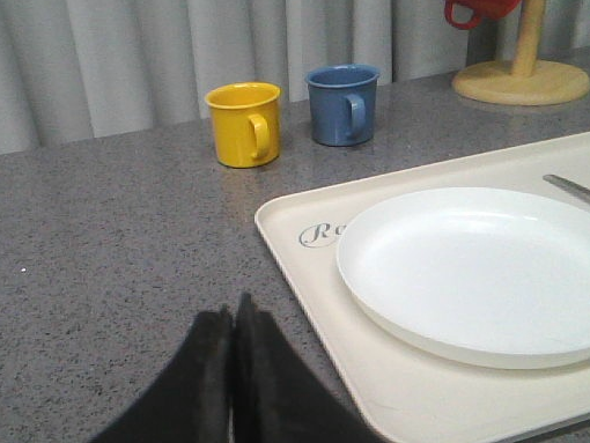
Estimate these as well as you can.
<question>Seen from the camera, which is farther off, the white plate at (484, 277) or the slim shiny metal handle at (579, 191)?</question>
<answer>the slim shiny metal handle</answer>
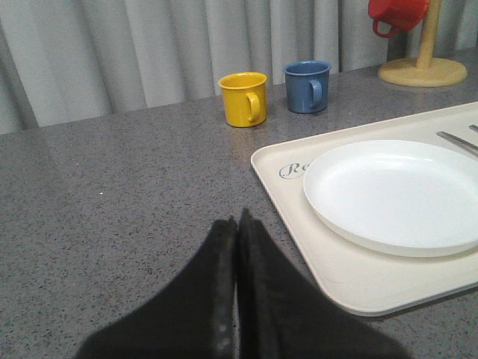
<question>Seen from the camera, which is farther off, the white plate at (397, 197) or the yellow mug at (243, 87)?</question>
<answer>the yellow mug</answer>
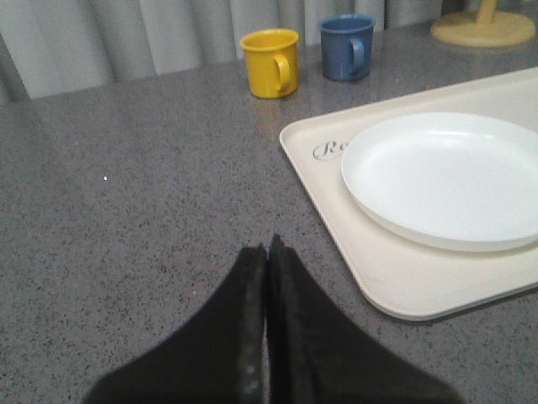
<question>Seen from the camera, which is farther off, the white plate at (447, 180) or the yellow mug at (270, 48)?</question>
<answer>the yellow mug</answer>
